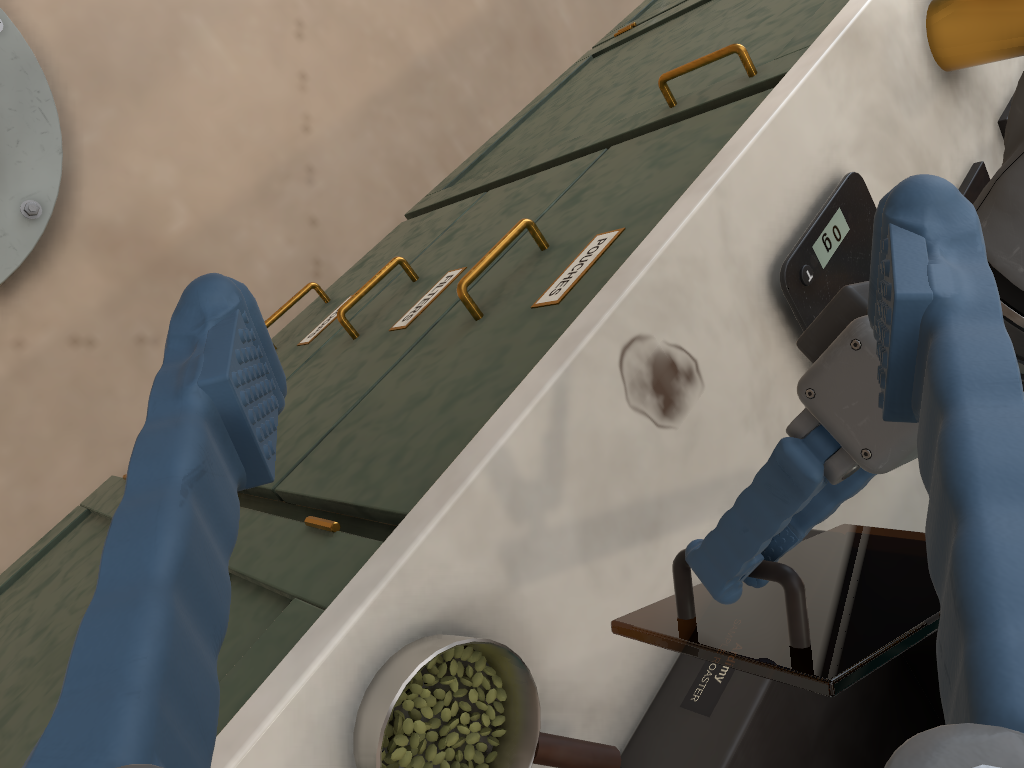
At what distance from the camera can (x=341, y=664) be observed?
0.451 m

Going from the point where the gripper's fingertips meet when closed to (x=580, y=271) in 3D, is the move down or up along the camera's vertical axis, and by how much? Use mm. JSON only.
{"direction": "up", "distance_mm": 77}

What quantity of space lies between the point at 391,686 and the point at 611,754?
15.8cm

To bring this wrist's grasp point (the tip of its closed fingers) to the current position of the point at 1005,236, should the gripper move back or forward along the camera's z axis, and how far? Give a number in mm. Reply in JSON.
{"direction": "forward", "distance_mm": 97}

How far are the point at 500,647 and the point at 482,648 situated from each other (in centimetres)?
2.0

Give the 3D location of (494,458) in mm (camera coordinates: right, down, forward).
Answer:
(-11, 47, 519)

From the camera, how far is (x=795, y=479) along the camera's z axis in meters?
0.329

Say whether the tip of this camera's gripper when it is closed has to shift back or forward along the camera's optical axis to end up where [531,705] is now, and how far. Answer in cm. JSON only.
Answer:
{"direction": "forward", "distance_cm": 31.6}

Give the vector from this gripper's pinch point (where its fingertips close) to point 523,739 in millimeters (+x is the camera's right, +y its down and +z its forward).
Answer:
(-2, 231, 317)

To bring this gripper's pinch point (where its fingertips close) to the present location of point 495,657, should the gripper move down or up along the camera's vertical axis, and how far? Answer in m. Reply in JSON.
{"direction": "down", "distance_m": 0.182}

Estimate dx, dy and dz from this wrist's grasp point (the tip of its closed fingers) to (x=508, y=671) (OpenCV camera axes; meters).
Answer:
(-0.011, 0.191, 0.320)

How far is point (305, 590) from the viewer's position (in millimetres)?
536

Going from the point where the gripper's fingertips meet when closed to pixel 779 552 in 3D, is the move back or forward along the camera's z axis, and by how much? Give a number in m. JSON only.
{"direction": "forward", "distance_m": 0.239}

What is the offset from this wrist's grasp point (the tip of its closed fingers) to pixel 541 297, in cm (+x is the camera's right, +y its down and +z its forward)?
(1.6, -5.5, 53.8)

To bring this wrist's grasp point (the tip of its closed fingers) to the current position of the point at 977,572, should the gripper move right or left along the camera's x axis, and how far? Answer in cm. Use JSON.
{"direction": "right", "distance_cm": 3.9}

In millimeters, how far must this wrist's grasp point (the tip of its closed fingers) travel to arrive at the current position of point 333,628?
341

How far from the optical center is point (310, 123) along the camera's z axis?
1418mm

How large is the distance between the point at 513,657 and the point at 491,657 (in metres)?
0.022

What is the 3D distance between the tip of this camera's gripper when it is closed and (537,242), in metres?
0.652

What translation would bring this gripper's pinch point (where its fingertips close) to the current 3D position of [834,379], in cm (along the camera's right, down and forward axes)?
(11.0, 1.7, 13.2)
